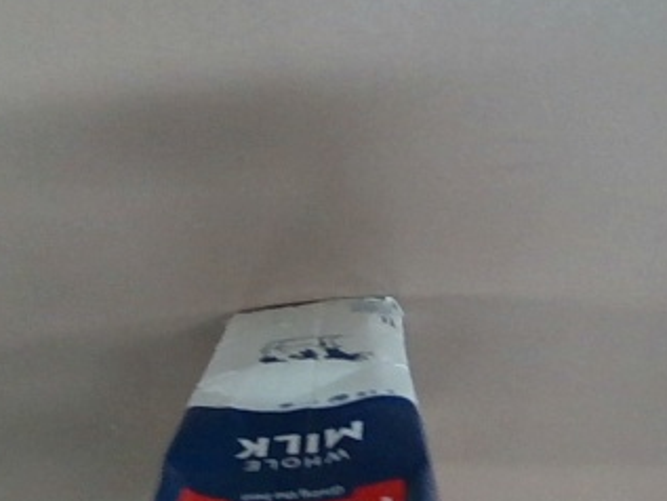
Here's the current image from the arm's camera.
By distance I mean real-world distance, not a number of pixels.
distance between pixel (356, 417) and pixel (388, 278) = 4.7 inches
estimated depth of pixel (489, 161) = 13.0 inches
viewer distance to pixel (179, 215) = 13.4 inches
depth reading for pixel (588, 382) = 14.0 inches
depth of pixel (356, 417) = 9.2 inches
